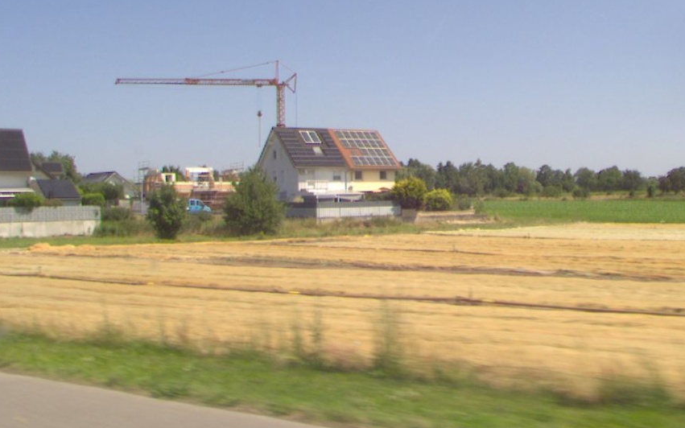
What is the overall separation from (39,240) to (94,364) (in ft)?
183

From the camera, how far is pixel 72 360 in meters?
10.2

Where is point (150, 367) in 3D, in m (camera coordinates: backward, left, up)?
(-9.46, 2.23, -1.73)

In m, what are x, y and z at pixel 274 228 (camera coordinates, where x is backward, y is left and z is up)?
(-76.55, 6.39, -1.34)

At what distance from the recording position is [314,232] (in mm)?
72168

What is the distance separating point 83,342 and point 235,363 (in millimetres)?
3024

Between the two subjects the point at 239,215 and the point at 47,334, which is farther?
the point at 239,215

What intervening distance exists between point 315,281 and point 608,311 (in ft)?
35.9

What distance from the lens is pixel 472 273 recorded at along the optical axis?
2804 cm

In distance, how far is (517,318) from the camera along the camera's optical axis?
1632 centimetres

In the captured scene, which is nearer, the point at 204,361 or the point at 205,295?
the point at 204,361

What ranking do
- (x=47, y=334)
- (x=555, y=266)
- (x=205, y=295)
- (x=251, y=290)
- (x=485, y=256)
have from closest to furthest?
1. (x=47, y=334)
2. (x=205, y=295)
3. (x=251, y=290)
4. (x=555, y=266)
5. (x=485, y=256)

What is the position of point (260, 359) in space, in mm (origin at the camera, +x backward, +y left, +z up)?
(-9732, 982, -1707)

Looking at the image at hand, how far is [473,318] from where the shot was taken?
15888 mm

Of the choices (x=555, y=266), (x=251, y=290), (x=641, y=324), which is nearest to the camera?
(x=641, y=324)

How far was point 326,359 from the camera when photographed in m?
9.27

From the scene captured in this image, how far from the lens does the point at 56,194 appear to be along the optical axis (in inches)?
3100

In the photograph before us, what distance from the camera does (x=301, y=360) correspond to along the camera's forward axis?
9.42m

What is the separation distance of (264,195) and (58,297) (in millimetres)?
55534

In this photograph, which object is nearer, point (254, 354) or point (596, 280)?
point (254, 354)

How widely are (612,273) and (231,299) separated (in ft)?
49.7

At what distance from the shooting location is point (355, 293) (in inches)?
884

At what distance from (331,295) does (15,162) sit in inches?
2695
